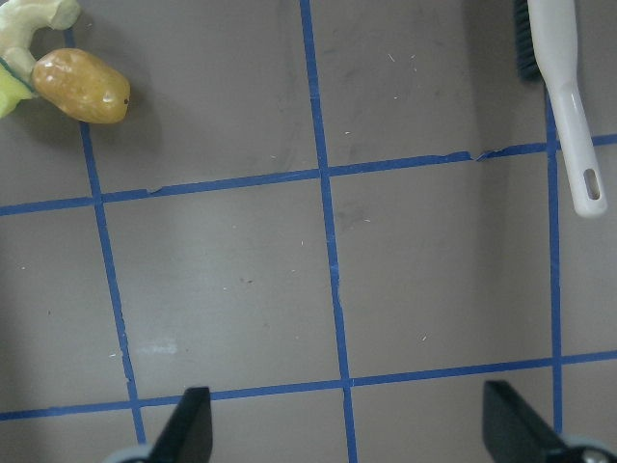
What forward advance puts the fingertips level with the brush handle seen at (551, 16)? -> about 10.2 inches
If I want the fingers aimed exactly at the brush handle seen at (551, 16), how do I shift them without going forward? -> right: 7.8 inches; up: 8.8 inches
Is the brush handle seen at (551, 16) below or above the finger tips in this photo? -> above
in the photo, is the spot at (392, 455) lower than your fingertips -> yes
